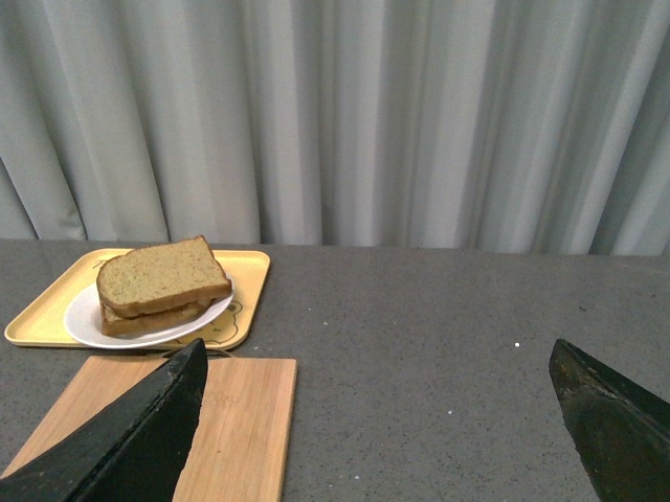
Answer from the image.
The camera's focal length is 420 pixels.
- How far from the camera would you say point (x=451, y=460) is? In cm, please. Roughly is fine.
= 38
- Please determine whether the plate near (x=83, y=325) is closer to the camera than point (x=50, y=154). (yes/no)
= yes
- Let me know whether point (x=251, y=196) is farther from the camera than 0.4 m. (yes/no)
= yes
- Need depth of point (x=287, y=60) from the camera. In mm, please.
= 591
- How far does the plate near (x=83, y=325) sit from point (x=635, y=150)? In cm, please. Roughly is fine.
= 84
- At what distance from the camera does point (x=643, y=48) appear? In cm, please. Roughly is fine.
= 56
